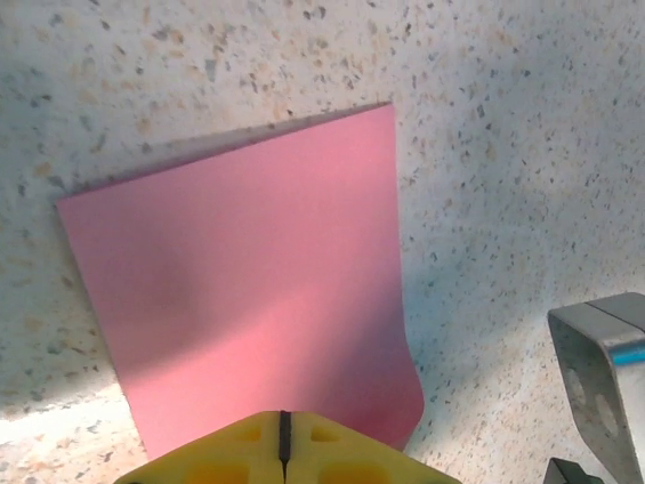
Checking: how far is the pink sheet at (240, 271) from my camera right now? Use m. 0.12 m
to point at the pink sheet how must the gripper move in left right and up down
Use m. Left 0.01 m, up 0.02 m
